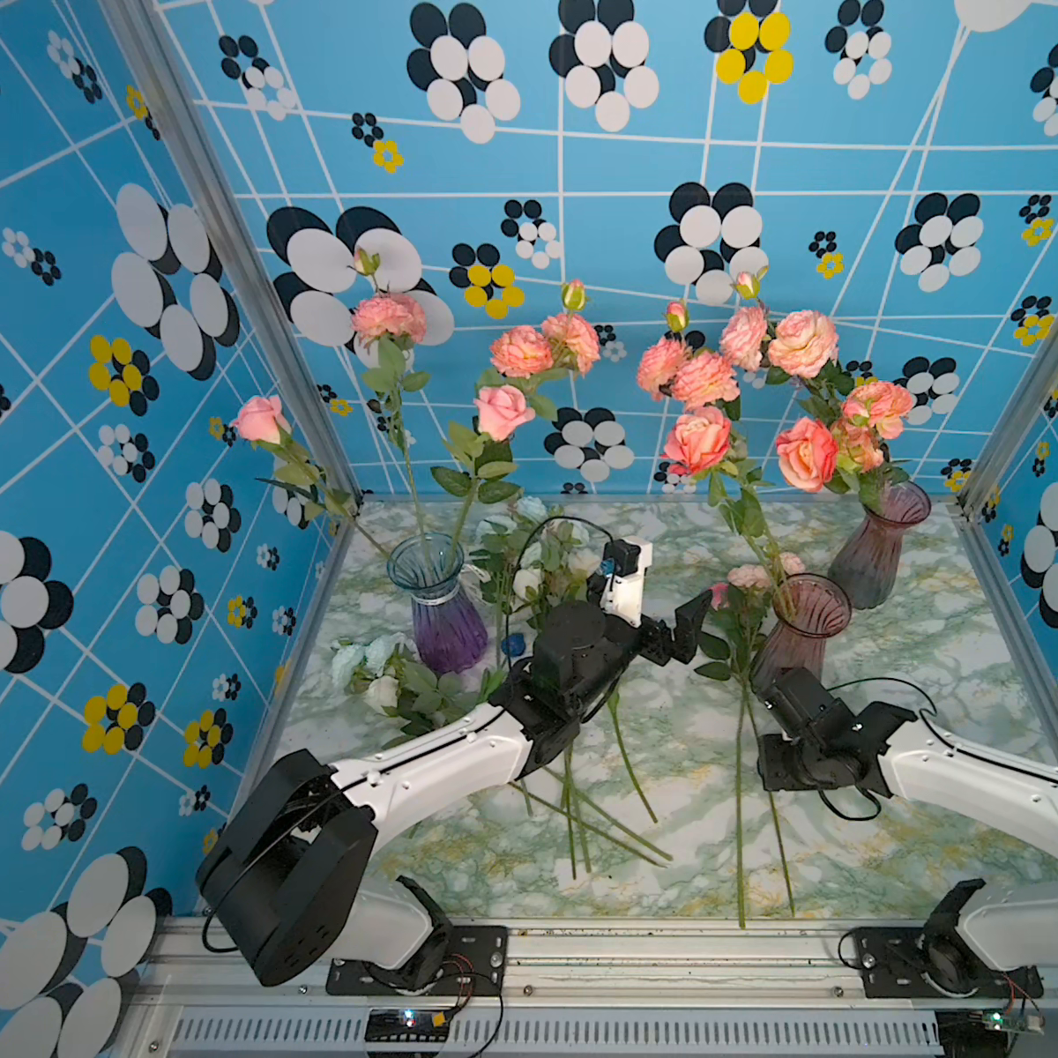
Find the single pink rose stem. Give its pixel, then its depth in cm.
(807, 449), 68.6 cm
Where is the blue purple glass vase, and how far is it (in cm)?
(428, 566), 90.6 cm
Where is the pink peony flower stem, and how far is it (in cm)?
(804, 341), 73.9 cm
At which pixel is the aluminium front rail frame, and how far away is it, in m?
(575, 991), 0.746 m
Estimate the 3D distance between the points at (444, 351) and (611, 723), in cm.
62.1
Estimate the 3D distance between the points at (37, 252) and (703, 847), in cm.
95.5
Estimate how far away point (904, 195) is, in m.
0.86
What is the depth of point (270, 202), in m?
0.86
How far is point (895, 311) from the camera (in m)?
0.97
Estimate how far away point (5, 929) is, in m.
0.58
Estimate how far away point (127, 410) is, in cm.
72.0
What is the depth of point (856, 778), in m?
0.62
